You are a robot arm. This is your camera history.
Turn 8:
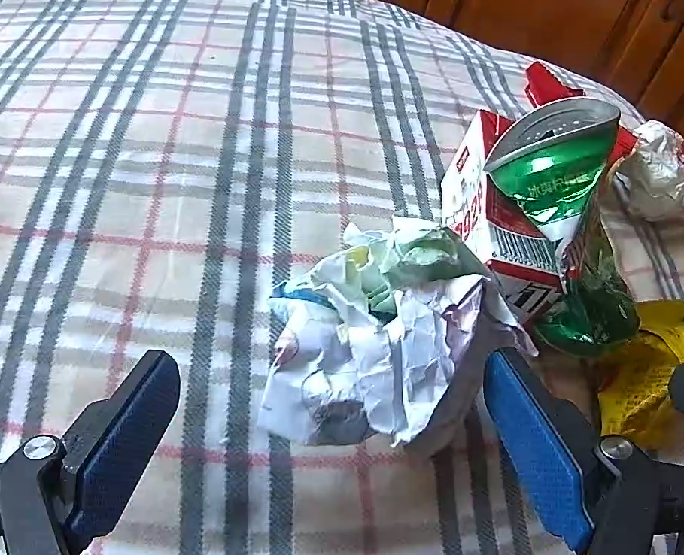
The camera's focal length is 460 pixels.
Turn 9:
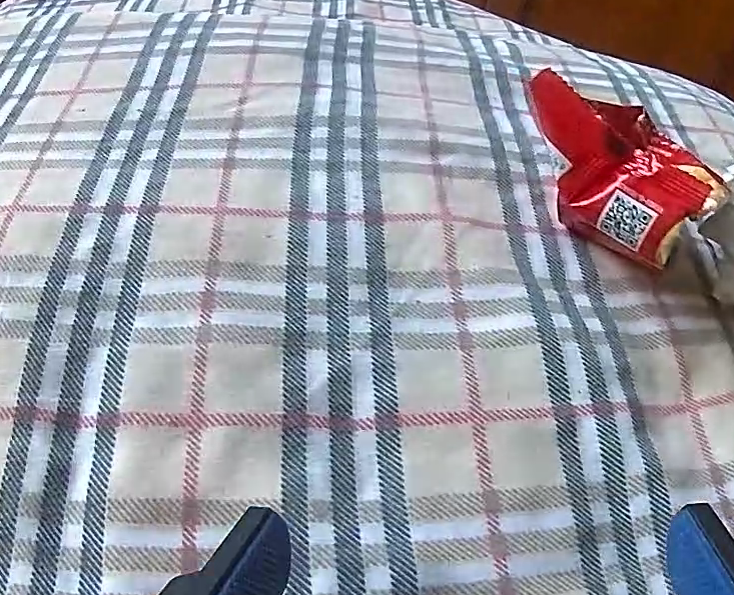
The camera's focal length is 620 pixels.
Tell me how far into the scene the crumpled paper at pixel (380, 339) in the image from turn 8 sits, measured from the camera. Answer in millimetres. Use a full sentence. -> Looking through the camera, the crumpled paper at pixel (380, 339) in the image from turn 8 is about 111 mm away.
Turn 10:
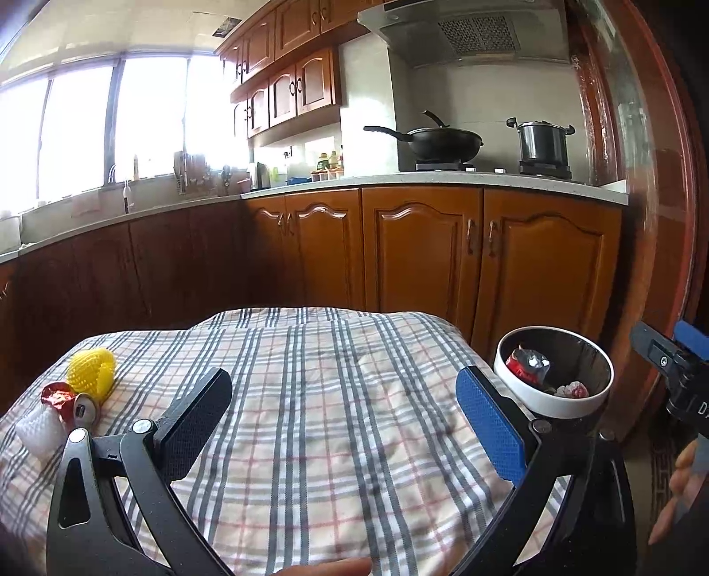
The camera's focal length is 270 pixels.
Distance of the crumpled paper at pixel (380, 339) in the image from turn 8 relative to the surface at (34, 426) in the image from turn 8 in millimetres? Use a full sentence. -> The Euclidean distance from the surface at (34, 426) in the image from turn 8 to the crumpled paper at pixel (380, 339) in the image from turn 8 measures 109 mm.
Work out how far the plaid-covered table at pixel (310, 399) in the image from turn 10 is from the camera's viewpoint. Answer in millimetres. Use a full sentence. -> From the lens, the plaid-covered table at pixel (310, 399) in the image from turn 10 is about 322 mm away.
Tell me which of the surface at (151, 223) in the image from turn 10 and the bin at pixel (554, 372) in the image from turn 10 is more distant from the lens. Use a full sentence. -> From the camera's viewpoint, the farther of the surface at (151, 223) in the image from turn 10 and the bin at pixel (554, 372) in the image from turn 10 is the surface at (151, 223) in the image from turn 10.
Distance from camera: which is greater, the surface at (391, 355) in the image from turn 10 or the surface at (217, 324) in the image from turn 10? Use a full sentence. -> Of the surface at (391, 355) in the image from turn 10 and the surface at (217, 324) in the image from turn 10, the one sitting further away is the surface at (217, 324) in the image from turn 10.
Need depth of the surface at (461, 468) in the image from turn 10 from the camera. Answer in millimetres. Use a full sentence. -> The distance from the camera to the surface at (461, 468) in the image from turn 10 comes out to 201 mm.
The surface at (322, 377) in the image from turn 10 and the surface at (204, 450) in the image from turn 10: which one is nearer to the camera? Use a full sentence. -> Out of the surface at (322, 377) in the image from turn 10 and the surface at (204, 450) in the image from turn 10, closest to the camera is the surface at (204, 450) in the image from turn 10.
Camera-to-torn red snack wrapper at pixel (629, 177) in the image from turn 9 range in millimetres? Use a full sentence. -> In camera coordinates, the torn red snack wrapper at pixel (629, 177) in the image from turn 9 has a depth of 189 mm.
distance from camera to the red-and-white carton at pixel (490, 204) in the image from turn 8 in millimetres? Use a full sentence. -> The camera is separated from the red-and-white carton at pixel (490, 204) in the image from turn 8 by 146 mm.
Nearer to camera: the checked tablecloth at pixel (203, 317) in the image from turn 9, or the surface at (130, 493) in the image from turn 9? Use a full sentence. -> In the comparison between the checked tablecloth at pixel (203, 317) in the image from turn 9 and the surface at (130, 493) in the image from turn 9, the closer to the camera is the surface at (130, 493) in the image from turn 9.
